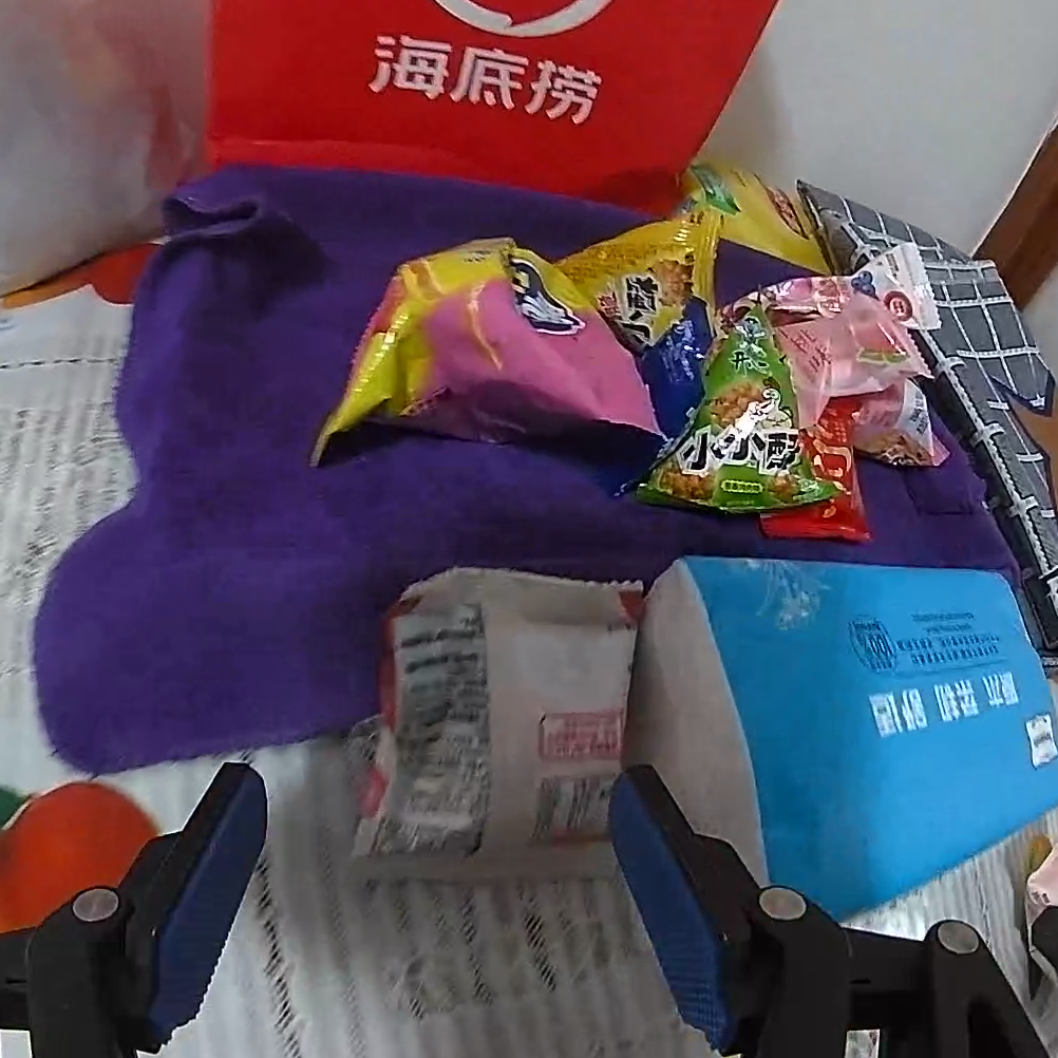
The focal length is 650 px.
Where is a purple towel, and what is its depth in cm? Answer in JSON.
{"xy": [238, 508], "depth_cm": 14.3}
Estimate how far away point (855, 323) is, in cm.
19.6
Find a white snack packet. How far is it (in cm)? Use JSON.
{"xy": [492, 720], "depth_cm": 13.0}
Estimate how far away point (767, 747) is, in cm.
11.3
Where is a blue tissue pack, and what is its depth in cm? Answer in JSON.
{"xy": [872, 720], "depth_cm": 11.9}
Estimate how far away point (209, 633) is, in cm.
13.0
